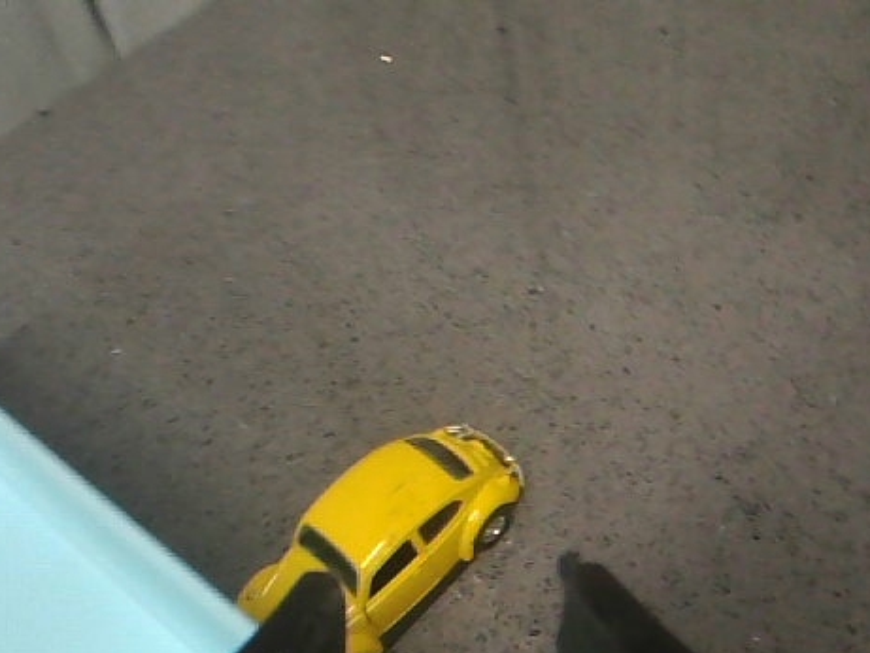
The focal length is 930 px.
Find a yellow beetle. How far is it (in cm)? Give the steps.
Pixel: (425, 501)
Edge pixels: (330, 488), (434, 587)
Size in the image = √((434 − 330)² + (587 − 488)²) = 144 px
Real size ≈ 4.7 cm
Distance from the camera = focal length × real size / size in the image = 930 × 4.7 / 144 = 30.4 cm
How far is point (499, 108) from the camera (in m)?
0.483
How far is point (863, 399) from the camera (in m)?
0.340
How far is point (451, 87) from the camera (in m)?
0.501
